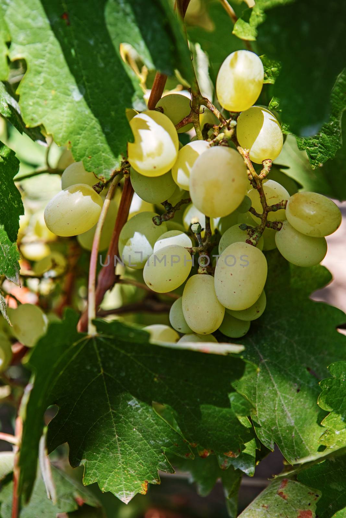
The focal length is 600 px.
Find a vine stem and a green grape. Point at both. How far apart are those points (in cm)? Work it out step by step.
Vine stem: pixel (94, 258), depth: about 21.3 cm
Green grape: pixel (218, 181), depth: about 17.9 cm
Gap in the image plane: about 4.8 cm
Depth gap = 21.3 - 17.9 = 3.4 cm
Straight-line distance = sqrt(gap in the image plane^2 + depth gap^2) = sqrt(4.8^2 + 3.4^2) = 5.9 cm
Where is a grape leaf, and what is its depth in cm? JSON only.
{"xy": [125, 407], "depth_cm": 21.2}
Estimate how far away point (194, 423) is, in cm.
20.5
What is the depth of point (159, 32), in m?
0.180
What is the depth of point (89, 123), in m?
0.196
